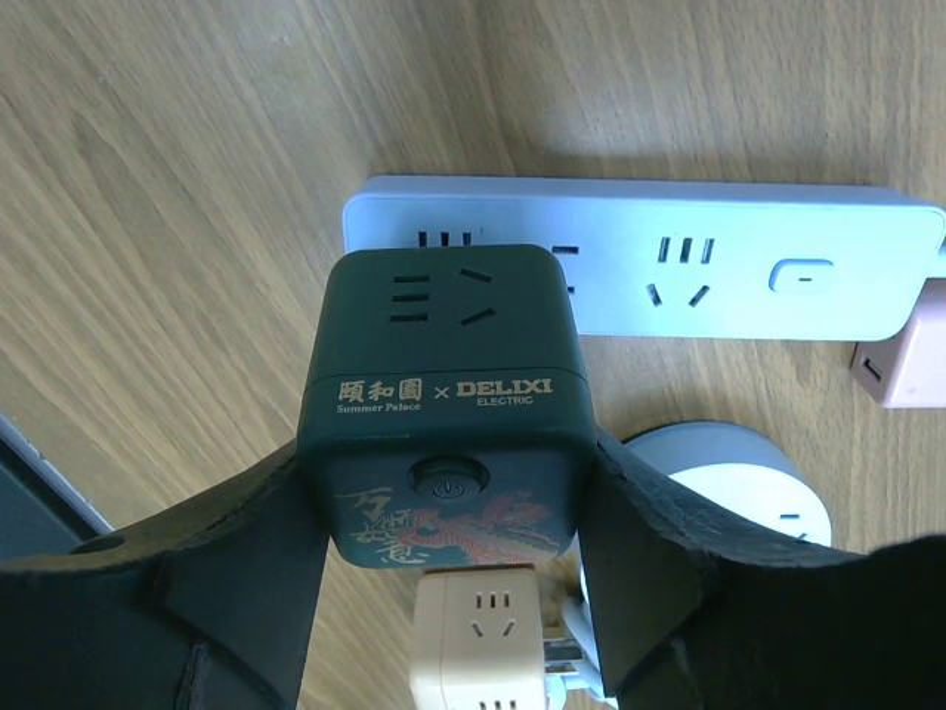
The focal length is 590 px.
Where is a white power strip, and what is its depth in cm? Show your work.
Location: (691, 259)
Edge pixels: (641, 334), (645, 182)
Apparent size = √((645 - 641)² + (334 - 182)²) = 152 px
True size ≈ 4.6 cm
Distance = focal length · true size / apparent size = 590 · 4.6 / 152 = 17.9 cm
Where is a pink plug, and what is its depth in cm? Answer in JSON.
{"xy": [902, 370], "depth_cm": 19.0}
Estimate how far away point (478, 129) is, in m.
0.179
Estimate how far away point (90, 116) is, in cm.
17.9
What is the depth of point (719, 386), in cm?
22.6
